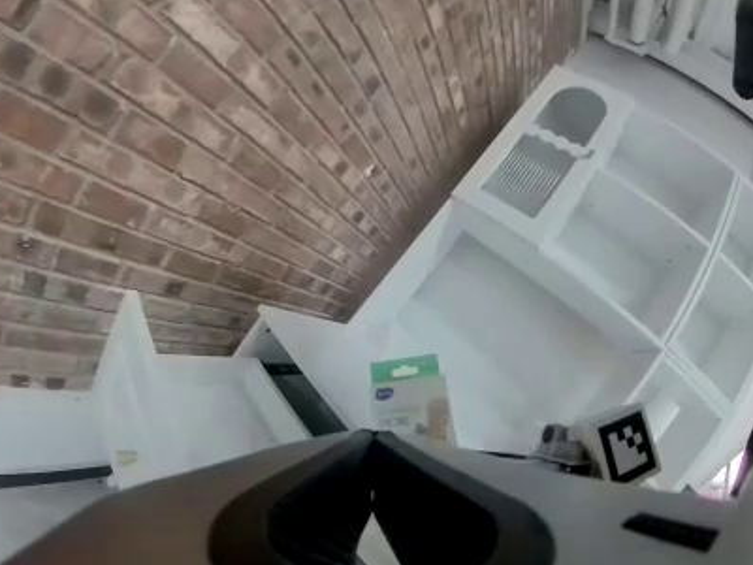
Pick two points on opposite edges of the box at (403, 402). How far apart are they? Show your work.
Physical size ≈ 6.9 cm
Edge pixels: (370, 406), (447, 397)
Size in pixels = √((447 - 370)² + (406 - 397)²) = 78 px
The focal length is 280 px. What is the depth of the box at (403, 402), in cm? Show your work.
Distance = focal length × physical size / size in pixels = 280 × 6.9 / 78 = 24.8 cm
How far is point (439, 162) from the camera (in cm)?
89.6
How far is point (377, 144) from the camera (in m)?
0.66
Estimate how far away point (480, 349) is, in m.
0.94
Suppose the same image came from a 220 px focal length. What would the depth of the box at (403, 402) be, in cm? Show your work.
Distance = focal length × physical size / size in pixels = 220 × 6.9 / 78 = 19.5 cm
